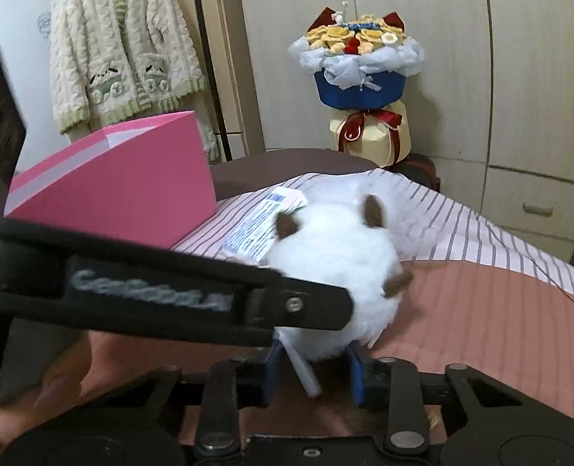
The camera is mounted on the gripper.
<question>What's the depth to the point at x=234, y=131? (in millimeters) Roughly is fine. Tell me briefly.</question>
<answer>1246 mm.</answer>
<question>camera-to-point at x=200, y=248 minus camera-to-point at x=278, y=401? (in millimeters) Roughly is fine. Answer in a sentence.</question>
<answer>My estimate is 132 mm.</answer>
<question>camera to the point at x=213, y=133 distance pls
(in millimeters) Roughly is fine. Tell me briefly.</question>
<answer>1285 mm or so.</answer>
<question>Estimate the depth separation of the point at x=224, y=73 relative to the point at x=291, y=388. (in millimeters) Roughly is fine. Tell me briefly.</question>
<answer>About 969 mm further away.</answer>
<question>Guess how far the point at x=153, y=65 is from the lens. (in millimeters) Roughly is fine. Answer in a sentence.</question>
<answer>The camera is 970 mm from the point at x=153, y=65.</answer>
